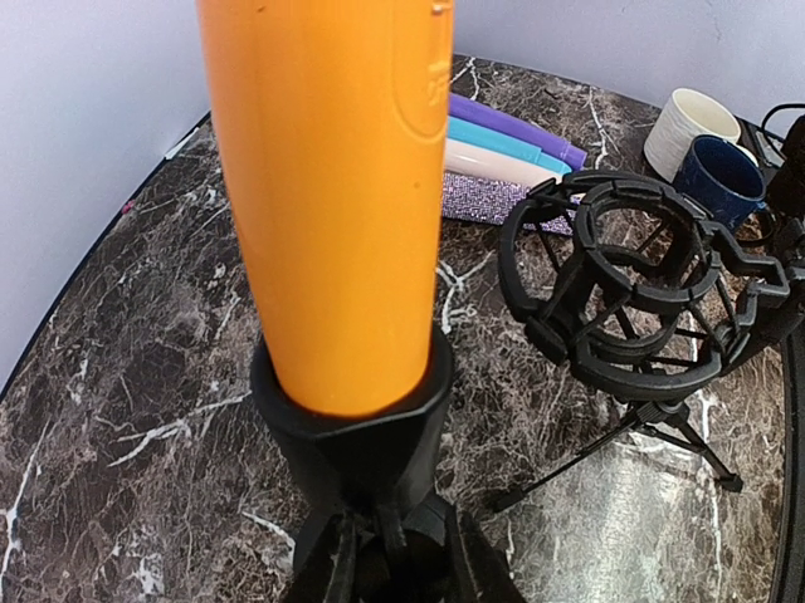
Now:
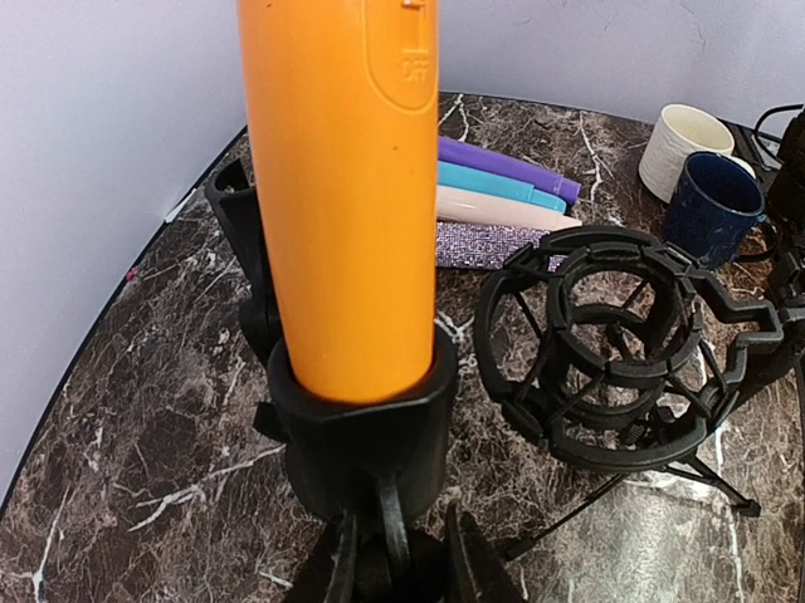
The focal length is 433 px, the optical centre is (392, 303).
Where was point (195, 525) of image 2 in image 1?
[178, 461]
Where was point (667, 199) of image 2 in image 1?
[670, 178]
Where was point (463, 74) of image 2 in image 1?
[476, 40]
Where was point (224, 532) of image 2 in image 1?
[208, 469]
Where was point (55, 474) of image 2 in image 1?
[36, 407]
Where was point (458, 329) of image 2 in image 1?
[458, 279]
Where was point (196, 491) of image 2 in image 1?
[182, 426]
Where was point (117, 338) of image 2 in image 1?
[109, 270]
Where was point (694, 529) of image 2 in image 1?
[678, 498]
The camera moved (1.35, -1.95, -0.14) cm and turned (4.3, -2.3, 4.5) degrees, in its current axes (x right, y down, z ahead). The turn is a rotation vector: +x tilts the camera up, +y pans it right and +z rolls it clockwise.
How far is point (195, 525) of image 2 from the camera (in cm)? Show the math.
In image 1: (178, 461)
Lens distortion: too large to triangulate
Depth ≈ 27.5 cm
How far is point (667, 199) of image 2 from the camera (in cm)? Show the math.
In image 1: (670, 178)
Lens distortion: too large to triangulate
Depth ≈ 40.0 cm
